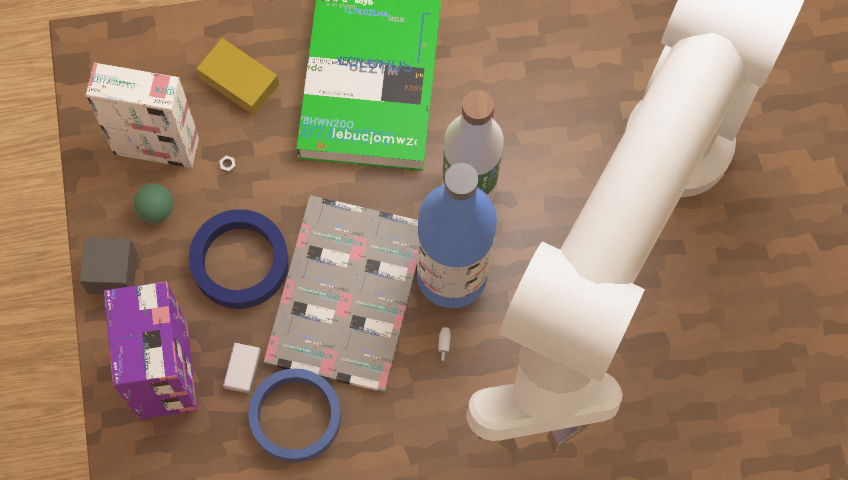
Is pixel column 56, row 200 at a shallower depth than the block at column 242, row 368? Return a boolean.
False
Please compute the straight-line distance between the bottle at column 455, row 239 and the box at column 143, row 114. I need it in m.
0.36
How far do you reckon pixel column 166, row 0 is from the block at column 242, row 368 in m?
1.30
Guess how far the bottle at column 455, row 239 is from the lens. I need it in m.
1.54
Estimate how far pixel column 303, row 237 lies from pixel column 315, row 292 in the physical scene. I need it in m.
0.06
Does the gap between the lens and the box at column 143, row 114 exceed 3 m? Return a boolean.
False
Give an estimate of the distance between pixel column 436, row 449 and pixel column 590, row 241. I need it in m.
0.38
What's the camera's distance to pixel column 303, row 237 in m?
1.75
